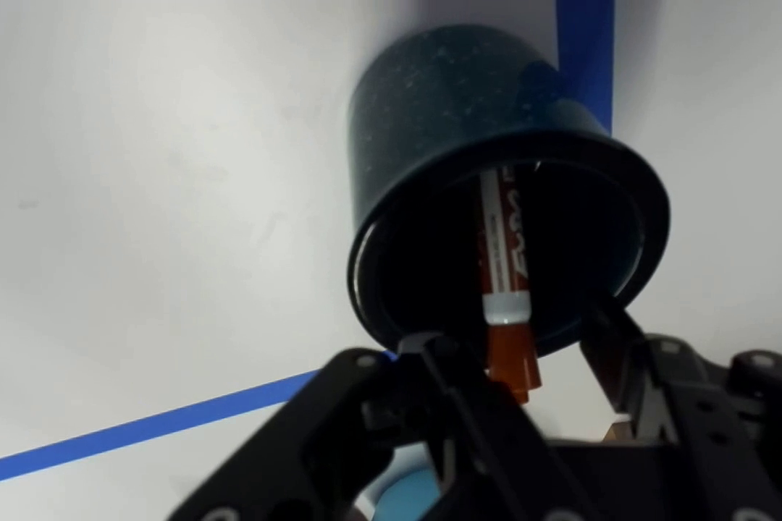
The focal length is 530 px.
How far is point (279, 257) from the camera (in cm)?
27.4
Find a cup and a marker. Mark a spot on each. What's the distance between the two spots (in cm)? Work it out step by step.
Cup: pixel (460, 93), depth ~ 16.0 cm
Marker: pixel (505, 252), depth ~ 18.5 cm
Gap across the image ~ 5.1 cm
Depth gap = 18.5 - 16.0 = 2.5 cm
Total distance = sqrt(gap across the image**2 + depth gap**2) = sqrt(5.1**2 + 2.5**2) = 5.7 cm
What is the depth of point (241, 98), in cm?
21.4
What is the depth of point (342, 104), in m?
0.22
